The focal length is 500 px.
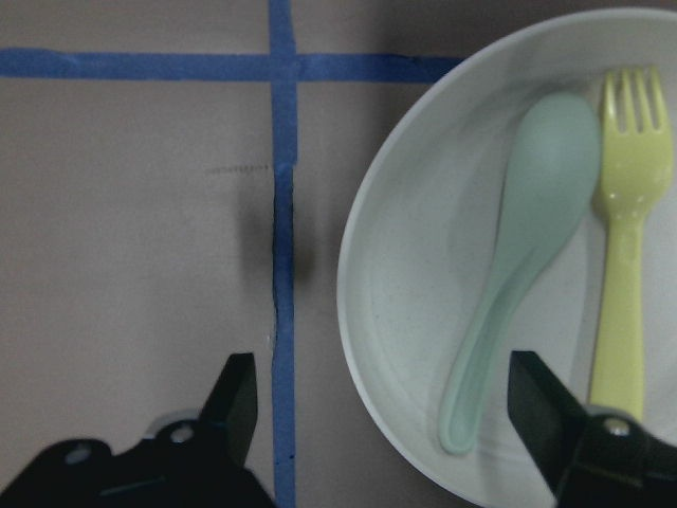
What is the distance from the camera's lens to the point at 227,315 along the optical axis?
21.3 centimetres

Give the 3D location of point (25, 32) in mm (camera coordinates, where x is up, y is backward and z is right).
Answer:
(82, -183, -120)

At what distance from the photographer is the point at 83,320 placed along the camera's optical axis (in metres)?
0.210

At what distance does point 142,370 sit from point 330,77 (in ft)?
0.486

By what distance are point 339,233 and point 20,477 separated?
0.451 ft

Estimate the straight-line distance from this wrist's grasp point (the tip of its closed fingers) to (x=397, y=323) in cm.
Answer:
5.8

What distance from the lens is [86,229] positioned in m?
0.201

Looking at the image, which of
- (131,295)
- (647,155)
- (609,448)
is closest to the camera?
(609,448)

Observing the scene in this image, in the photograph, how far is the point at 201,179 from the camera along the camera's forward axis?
0.199m

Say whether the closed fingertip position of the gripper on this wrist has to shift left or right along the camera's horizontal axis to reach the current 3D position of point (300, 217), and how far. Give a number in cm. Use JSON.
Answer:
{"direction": "left", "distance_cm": 3.0}

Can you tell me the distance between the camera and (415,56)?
0.625ft

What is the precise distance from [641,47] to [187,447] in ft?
0.634

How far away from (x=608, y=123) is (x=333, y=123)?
10.4cm

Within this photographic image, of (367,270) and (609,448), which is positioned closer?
(609,448)

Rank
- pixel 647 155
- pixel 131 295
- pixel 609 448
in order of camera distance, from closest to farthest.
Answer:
pixel 609 448 → pixel 647 155 → pixel 131 295

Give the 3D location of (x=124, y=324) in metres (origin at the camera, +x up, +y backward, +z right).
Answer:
(-0.031, -0.212, -0.095)

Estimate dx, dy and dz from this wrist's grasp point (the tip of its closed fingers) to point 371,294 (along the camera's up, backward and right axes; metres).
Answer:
(0.021, -0.051, -0.001)

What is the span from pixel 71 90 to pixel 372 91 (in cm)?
11.5

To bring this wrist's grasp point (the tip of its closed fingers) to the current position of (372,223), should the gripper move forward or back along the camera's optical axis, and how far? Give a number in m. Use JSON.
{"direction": "forward", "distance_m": 0.036}

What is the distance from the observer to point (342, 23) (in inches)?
7.37

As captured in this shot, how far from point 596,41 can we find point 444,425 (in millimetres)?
163

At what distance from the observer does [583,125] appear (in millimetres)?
185

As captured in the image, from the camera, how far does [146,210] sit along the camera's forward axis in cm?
20.1

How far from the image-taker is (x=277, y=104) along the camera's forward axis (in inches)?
7.60

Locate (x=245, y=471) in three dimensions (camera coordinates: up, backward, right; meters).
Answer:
(-0.038, -0.085, -0.017)

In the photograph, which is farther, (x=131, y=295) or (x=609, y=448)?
(x=131, y=295)
